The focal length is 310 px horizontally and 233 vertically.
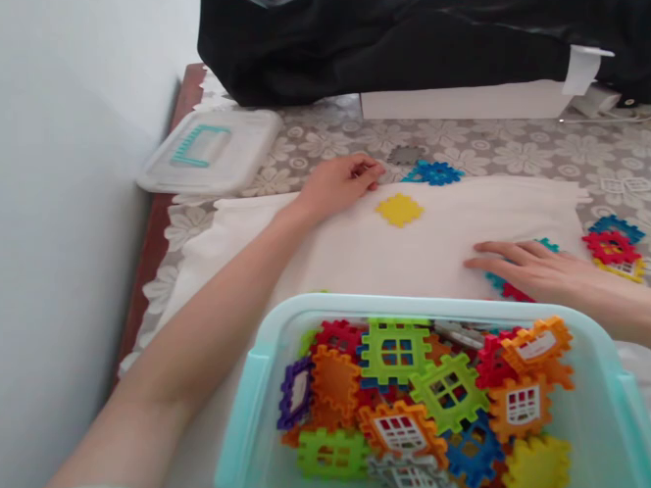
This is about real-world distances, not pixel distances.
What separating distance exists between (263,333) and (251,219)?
24.0 cm

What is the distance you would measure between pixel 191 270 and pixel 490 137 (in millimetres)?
512

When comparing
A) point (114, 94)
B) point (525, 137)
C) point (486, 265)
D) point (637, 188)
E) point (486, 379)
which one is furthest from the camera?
point (114, 94)

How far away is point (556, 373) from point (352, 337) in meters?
0.159

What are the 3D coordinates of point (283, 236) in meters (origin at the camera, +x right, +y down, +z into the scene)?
(-0.044, -0.013, 0.358)

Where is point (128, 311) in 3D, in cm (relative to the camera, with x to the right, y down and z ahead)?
(-22.7, 10.0, 42.6)

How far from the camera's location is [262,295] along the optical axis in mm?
357

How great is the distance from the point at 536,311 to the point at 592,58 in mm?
441

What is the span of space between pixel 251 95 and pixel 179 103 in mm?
196

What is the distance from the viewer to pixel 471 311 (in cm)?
22.2

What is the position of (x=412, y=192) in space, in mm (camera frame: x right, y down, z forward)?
(121, -94, 409)

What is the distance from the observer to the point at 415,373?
233 mm

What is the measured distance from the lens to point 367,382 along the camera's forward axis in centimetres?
24.9

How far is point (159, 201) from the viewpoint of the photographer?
497mm

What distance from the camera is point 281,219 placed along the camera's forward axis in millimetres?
362

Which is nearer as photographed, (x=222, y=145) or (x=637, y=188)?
(x=637, y=188)

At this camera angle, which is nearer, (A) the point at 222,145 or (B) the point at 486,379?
(B) the point at 486,379

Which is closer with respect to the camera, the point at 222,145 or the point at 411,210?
the point at 411,210

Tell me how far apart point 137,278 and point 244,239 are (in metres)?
0.148

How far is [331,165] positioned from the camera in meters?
0.379

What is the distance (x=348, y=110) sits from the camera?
0.531m

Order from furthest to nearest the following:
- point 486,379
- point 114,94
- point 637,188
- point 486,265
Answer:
point 114,94 > point 637,188 > point 486,265 > point 486,379

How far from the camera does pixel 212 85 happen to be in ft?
2.076
